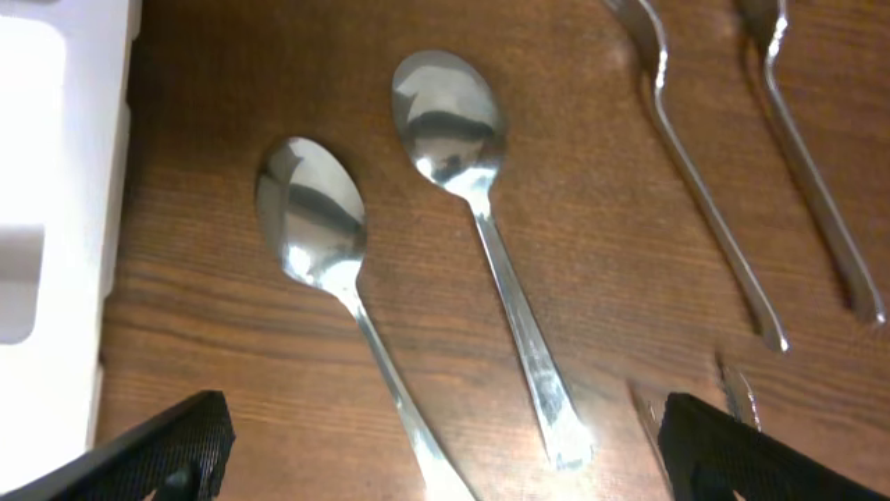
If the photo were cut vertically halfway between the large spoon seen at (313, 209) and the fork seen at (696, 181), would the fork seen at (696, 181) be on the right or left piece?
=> Right.
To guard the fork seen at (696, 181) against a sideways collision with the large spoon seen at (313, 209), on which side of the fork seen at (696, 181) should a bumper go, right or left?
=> Left.
